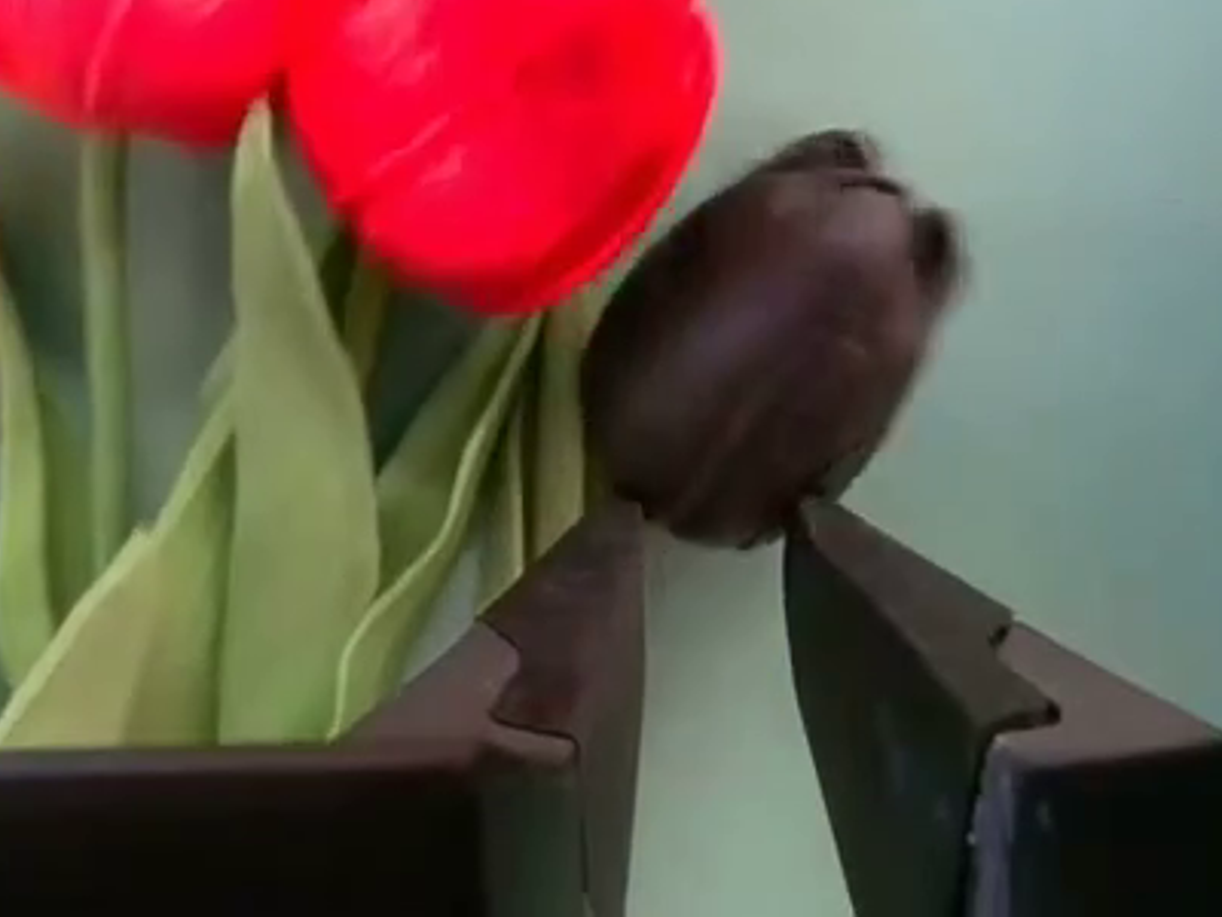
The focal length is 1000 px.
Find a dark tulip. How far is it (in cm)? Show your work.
Location: (759, 340)
Opposite edges: (626, 493), (912, 196)
Span in pixels = sqrt((912 - 626)^2 + (493 - 196)^2) = 412 px
Real span: about 4.1 cm
Depth = focal length * real span / span in pixels = 1000 * 4.1 / 412 = 10.0 cm
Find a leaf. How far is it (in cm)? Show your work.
Location: (303, 563)
Opposite edges: (236, 423), (364, 426)
Span in pixels = sqrt((364 - 236)^2 + (426 - 423)^2) = 128 px
Real span: about 1.3 cm
Depth = focal length * real span / span in pixels = 1000 * 1.3 / 128 = 10.2 cm
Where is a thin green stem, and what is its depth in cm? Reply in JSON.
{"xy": [102, 172], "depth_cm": 10.7}
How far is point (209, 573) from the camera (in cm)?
10.8
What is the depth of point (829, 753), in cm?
9.0
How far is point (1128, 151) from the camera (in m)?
0.116
